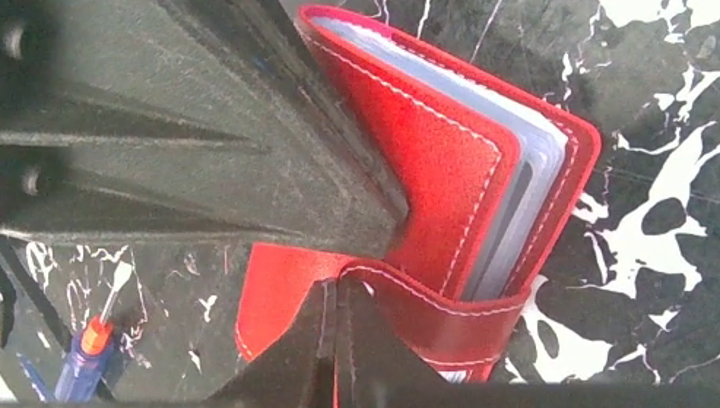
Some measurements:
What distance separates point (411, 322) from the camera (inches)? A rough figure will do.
about 6 in

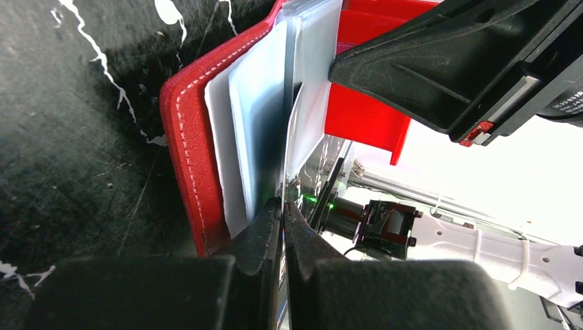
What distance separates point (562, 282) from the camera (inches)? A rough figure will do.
about 14 in

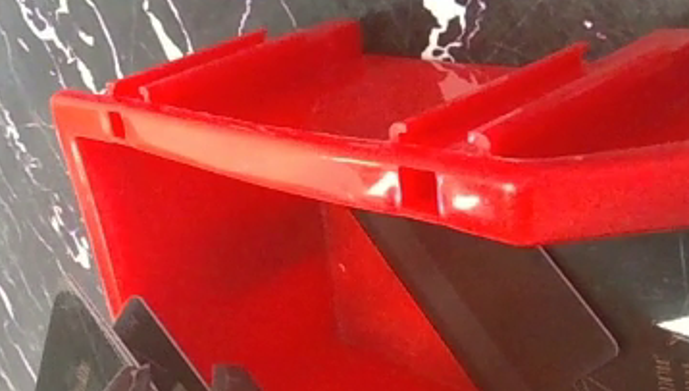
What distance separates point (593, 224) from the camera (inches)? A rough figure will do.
about 5 in

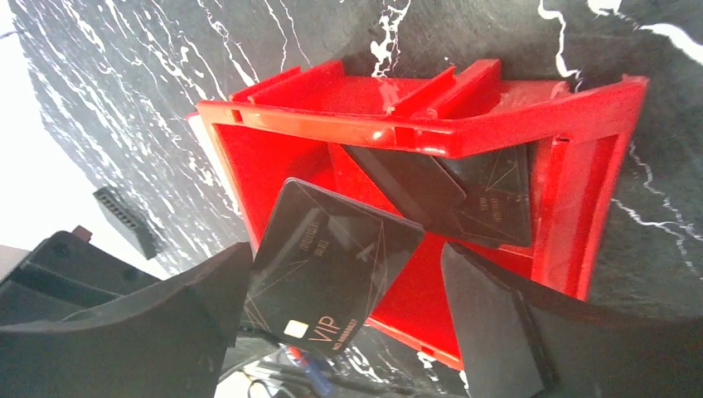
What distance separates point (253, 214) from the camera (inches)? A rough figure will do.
about 9 in

